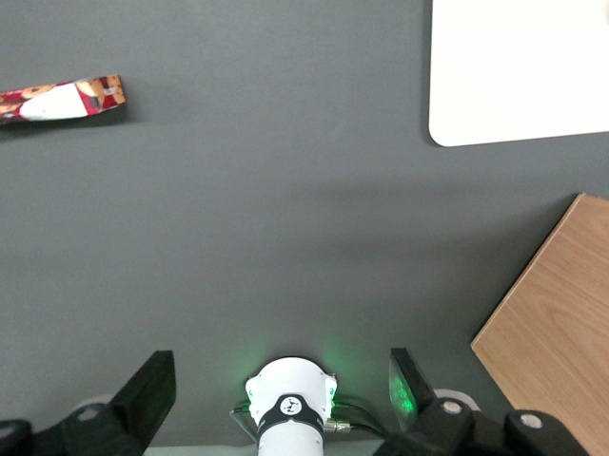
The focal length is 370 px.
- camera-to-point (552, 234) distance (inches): 25.4
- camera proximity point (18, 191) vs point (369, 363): point (18, 191)
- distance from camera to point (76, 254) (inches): 25.6
